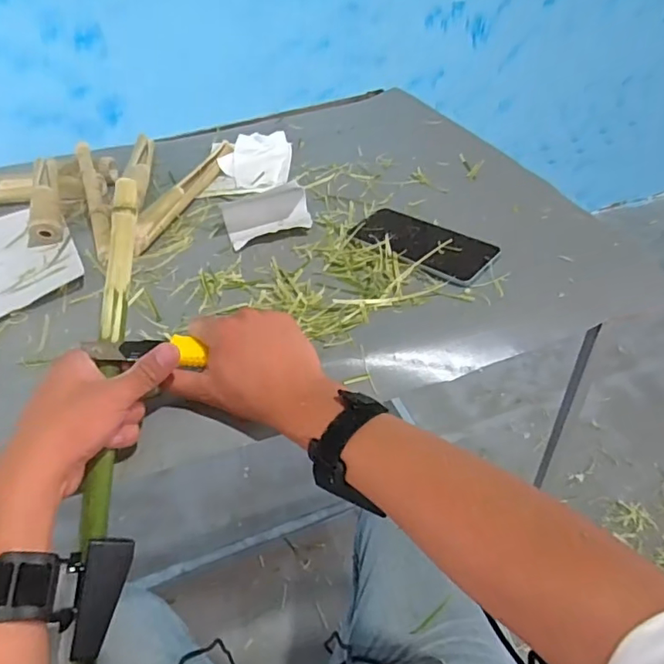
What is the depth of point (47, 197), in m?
0.668
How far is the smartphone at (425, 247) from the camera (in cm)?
58.6
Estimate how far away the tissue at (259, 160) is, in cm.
76.0
